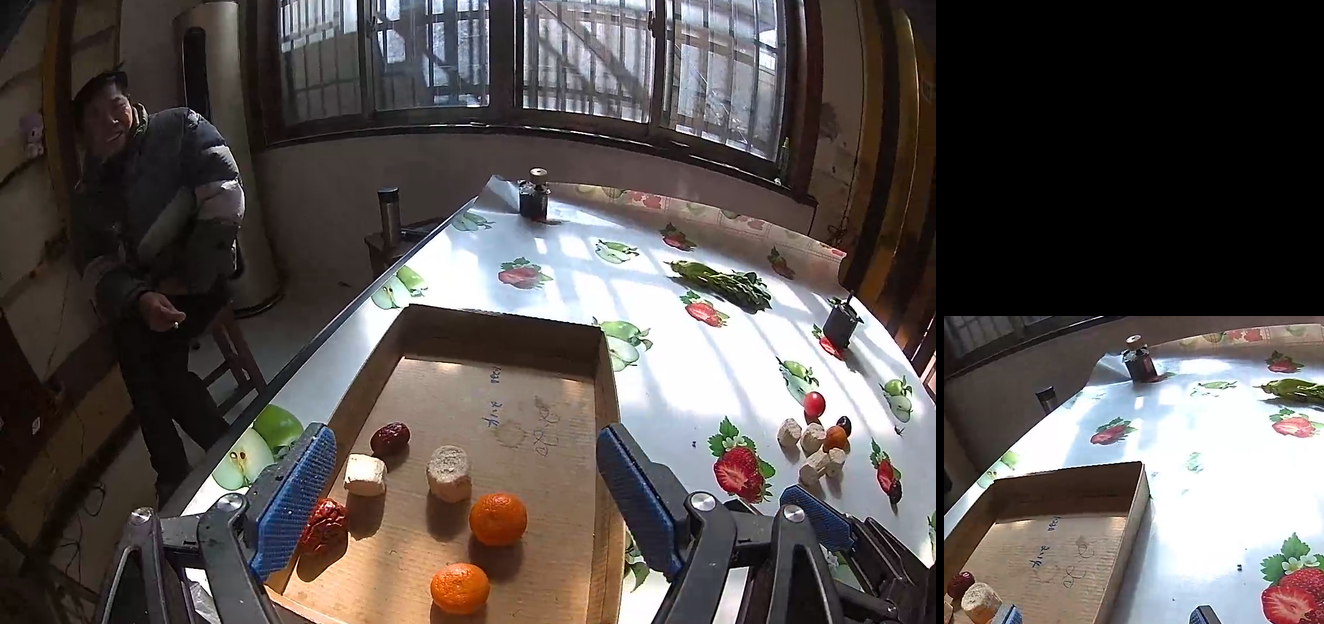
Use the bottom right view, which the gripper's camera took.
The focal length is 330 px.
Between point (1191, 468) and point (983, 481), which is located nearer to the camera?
point (1191, 468)

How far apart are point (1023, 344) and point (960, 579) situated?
1.43 metres

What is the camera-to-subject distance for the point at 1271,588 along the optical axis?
19.8 centimetres

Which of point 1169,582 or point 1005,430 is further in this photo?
point 1005,430

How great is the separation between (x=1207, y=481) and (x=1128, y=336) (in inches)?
43.58

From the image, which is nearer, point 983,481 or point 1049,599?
point 1049,599

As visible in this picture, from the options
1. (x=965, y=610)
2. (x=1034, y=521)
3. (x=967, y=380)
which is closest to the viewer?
(x=965, y=610)

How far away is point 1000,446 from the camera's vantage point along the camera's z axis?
184.4 cm

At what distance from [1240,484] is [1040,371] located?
1.39 meters

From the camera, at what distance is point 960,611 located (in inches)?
9.61

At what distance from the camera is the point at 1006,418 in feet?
5.60

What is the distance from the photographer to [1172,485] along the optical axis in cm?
32.7

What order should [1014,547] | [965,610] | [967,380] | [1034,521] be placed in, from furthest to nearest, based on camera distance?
1. [967,380]
2. [1034,521]
3. [1014,547]
4. [965,610]

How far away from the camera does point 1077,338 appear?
1.34 metres

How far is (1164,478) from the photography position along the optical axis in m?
0.34

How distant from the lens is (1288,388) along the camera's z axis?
421 mm

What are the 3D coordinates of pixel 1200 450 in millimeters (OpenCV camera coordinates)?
(75, -24, 369)

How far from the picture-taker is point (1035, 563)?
0.27 m

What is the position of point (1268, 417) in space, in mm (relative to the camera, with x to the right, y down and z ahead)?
(174, -72, 395)

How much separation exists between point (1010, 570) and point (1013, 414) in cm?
156.0

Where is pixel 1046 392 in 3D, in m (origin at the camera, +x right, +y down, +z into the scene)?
(-0.316, -0.292, 1.153)

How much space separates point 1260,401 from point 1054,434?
32.4cm

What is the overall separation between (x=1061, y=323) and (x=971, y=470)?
3.499 ft
